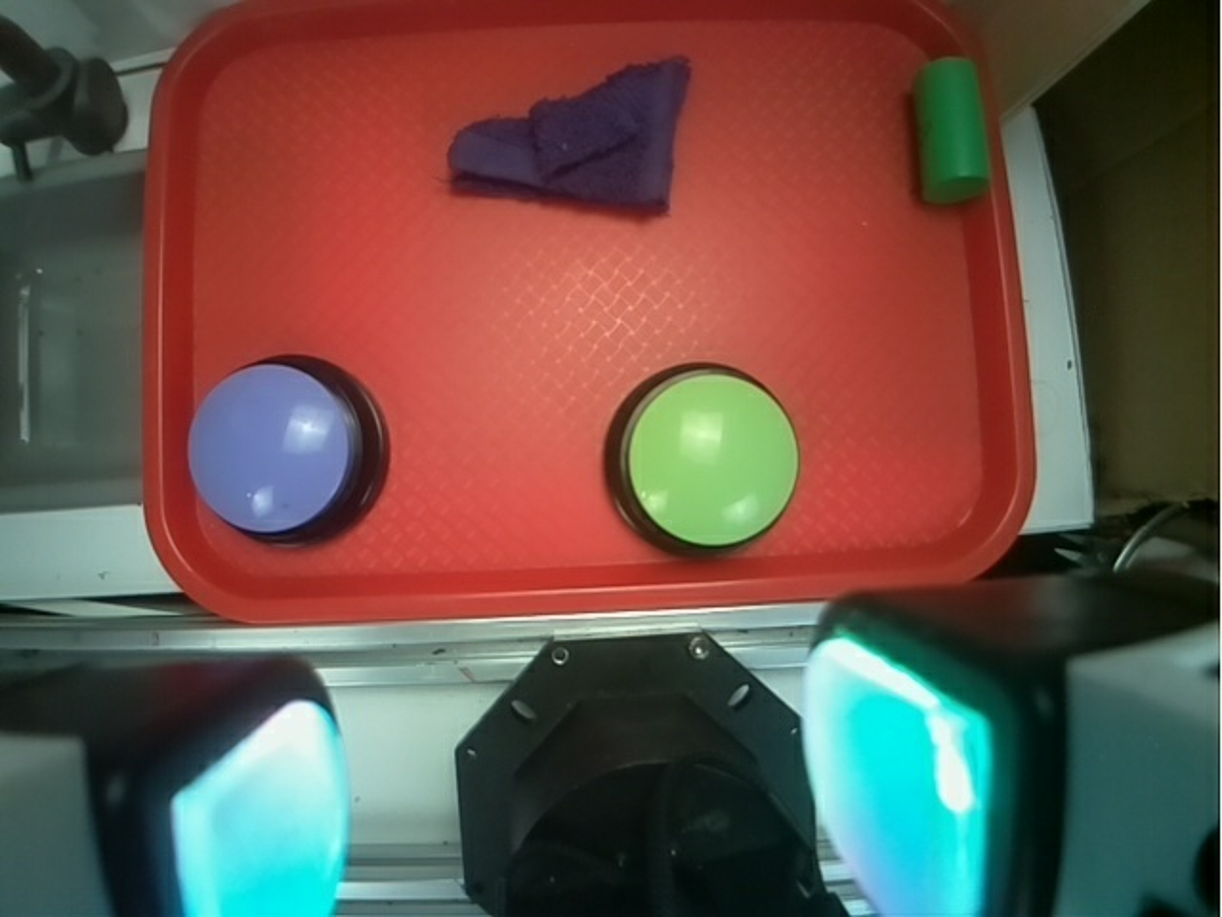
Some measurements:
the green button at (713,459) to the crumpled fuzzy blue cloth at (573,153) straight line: 15.2cm.
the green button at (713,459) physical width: 7.2cm.
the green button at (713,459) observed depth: 26.4cm.
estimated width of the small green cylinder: 3.1cm.
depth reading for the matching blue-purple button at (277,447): 26.2cm.
